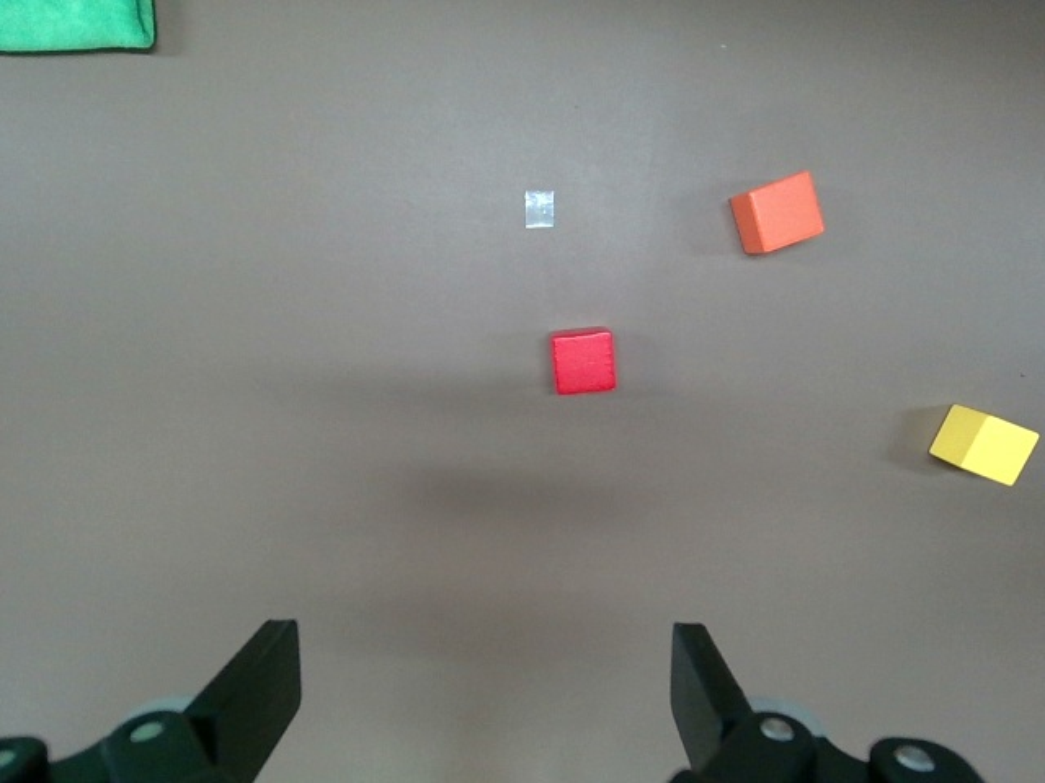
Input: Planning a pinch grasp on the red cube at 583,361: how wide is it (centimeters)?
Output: 5.2 centimeters.
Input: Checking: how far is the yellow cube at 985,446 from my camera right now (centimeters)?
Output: 51.6 centimeters.
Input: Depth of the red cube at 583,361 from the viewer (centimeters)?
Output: 52.0 centimeters.
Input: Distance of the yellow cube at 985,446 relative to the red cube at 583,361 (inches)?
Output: 13.3 inches.
